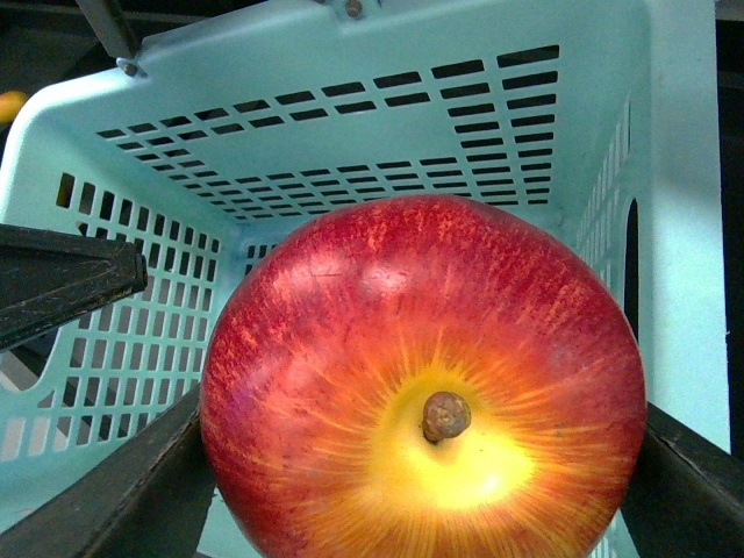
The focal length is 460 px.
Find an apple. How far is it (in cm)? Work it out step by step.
Location: (426, 362)
Edge pixels: (204, 377), (643, 377)
Size in pixels = 643 - 204 = 439 px
Real size ≈ 6.9 cm
Depth = focal length × real size / size in pixels = 460 × 6.9 / 439 = 7.2 cm
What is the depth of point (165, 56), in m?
0.232
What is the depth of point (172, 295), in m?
0.376
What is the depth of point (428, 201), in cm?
7.3
